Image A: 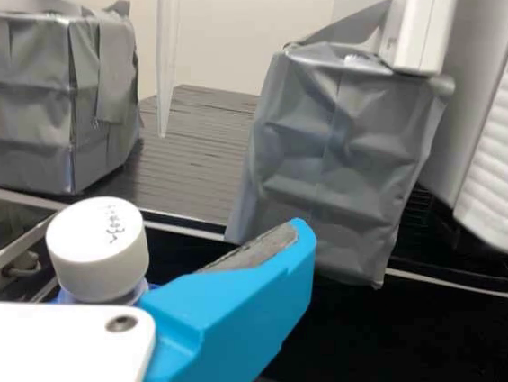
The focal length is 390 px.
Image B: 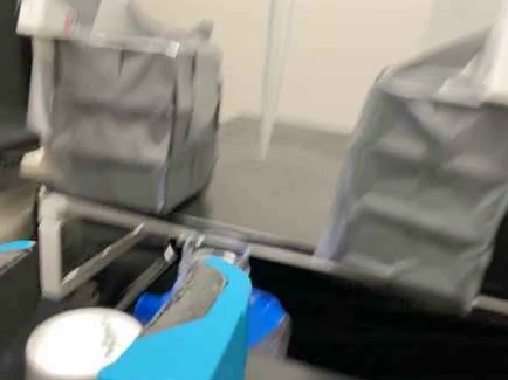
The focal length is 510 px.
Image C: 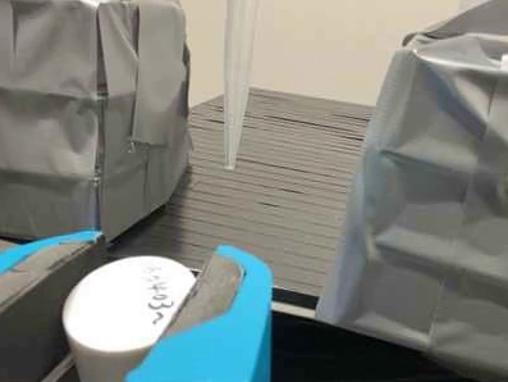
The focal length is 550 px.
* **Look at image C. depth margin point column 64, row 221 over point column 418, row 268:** 0.067 m
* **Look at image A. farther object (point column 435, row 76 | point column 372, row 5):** Point column 372, row 5
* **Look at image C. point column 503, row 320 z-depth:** 0.200 m
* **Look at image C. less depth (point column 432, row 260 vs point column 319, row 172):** Point column 432, row 260
